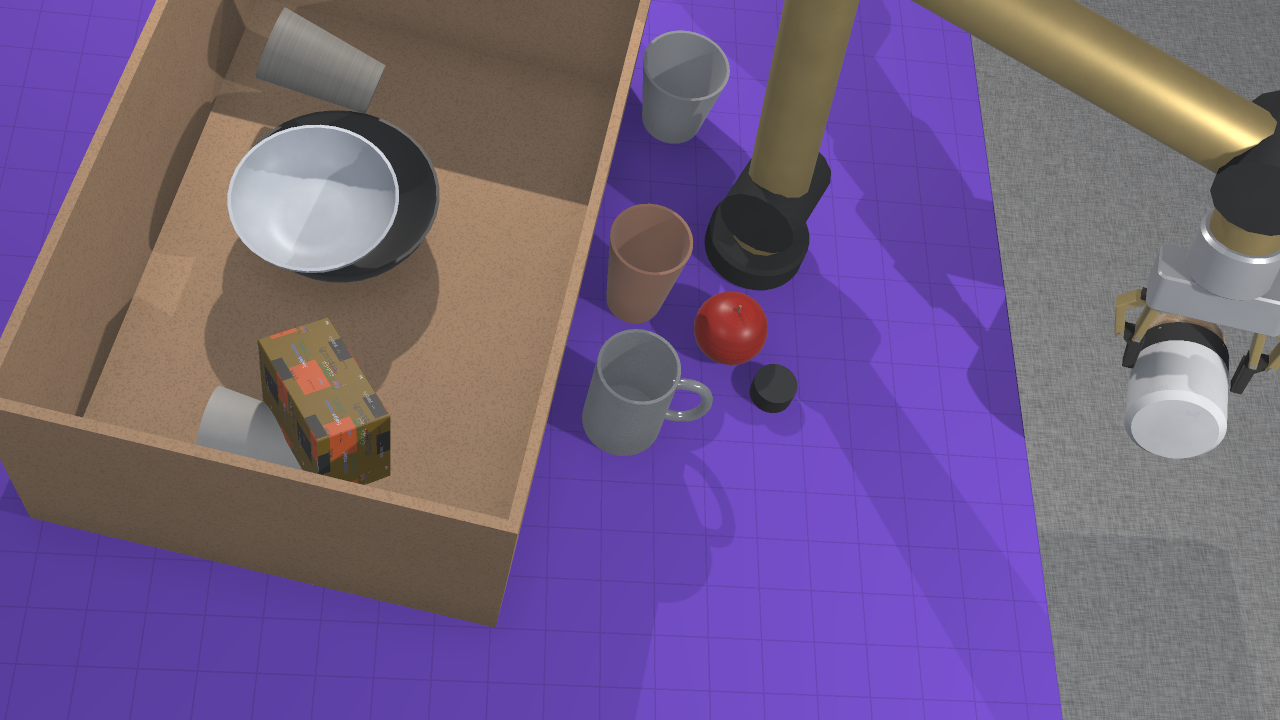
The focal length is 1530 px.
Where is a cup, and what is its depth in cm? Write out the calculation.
Location: (318, 64)
Opposite edges: (267, 41), (376, 88)
Span in pixels = √((376 − 267)² + (88 − 41)²) = 119 px
Real span ≈ 10.5 cm
Depth = focal length × real span / span in pixels = 1530 × 10.5 / 119 = 135.0 cm
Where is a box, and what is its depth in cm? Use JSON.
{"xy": [325, 404], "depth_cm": 121.0}
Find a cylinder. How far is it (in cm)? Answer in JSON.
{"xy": [773, 388], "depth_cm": 142.5}
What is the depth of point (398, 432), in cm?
136.5
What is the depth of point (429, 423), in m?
1.374
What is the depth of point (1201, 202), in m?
2.768
